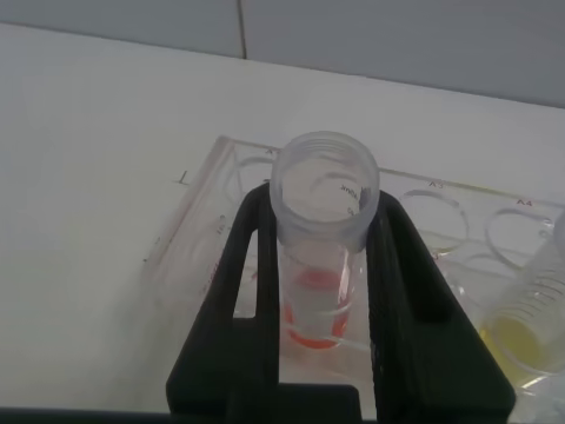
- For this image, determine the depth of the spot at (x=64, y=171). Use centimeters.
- approximately 29.4cm
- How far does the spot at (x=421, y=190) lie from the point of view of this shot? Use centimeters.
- approximately 26.1cm
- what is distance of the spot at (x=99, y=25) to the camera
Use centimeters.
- approximately 40.2cm
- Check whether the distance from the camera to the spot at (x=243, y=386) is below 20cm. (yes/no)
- yes
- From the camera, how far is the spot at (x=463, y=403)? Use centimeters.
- approximately 6.3cm
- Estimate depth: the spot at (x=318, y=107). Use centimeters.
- approximately 32.4cm
